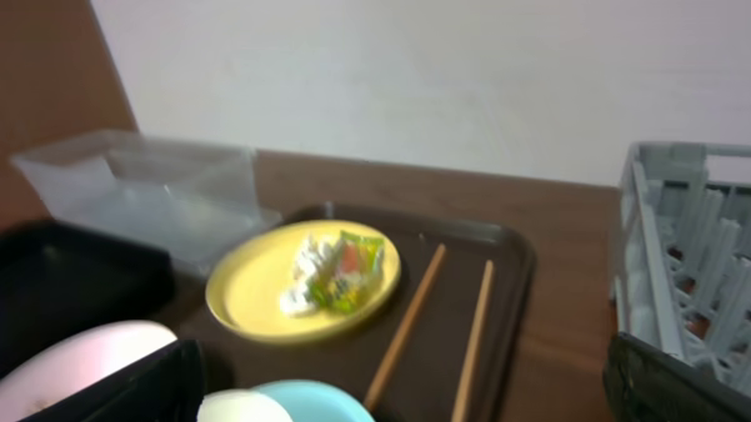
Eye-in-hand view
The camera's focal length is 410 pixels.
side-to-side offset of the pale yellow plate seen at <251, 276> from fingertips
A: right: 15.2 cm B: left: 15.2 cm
B
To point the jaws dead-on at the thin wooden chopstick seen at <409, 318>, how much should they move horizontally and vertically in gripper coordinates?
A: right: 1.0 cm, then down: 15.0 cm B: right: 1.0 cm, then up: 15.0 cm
A
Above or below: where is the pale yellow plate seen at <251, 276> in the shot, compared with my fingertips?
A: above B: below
A
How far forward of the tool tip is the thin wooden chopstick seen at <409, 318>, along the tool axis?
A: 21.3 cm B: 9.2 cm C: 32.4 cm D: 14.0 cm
A
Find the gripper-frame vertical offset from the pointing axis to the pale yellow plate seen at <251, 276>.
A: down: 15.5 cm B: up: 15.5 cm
A
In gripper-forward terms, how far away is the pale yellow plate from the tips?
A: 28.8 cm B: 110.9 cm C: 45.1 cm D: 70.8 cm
A
